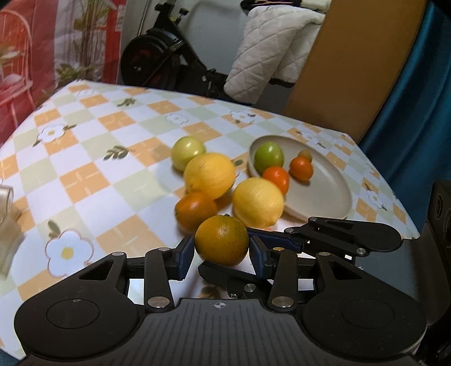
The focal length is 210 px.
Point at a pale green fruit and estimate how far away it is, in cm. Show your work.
Pixel: (187, 149)
Endpoints: (172, 163), (198, 140)
Apparent span = √((198 - 172)² + (163 - 140)²) = 35 px
Physical span ≈ 4.5 cm
Distance = focal length · physical span / apparent span = 210 · 4.5 / 35 = 27.0 cm
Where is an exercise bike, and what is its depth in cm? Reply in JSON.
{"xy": [169, 53], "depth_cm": 94.9}
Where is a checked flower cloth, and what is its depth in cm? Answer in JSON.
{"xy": [99, 158], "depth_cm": 25.7}
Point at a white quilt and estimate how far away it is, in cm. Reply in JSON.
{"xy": [271, 48], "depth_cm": 65.9}
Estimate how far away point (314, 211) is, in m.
0.293
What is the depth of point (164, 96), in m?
0.432
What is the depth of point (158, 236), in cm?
21.0
